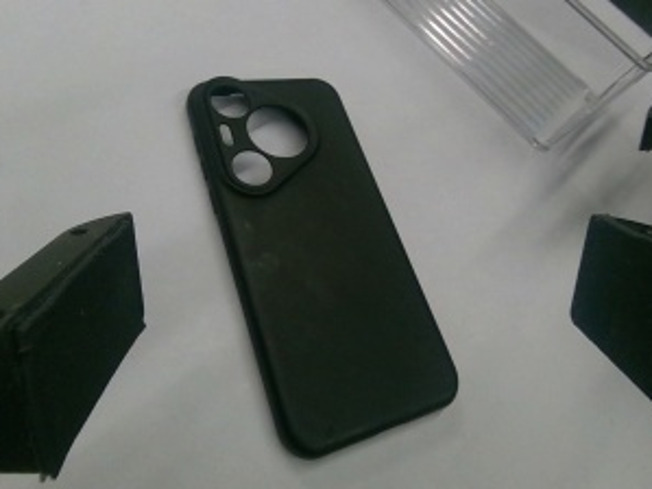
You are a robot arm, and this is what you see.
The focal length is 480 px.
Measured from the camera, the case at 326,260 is 19 cm away.
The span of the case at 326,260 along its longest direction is 16 cm.
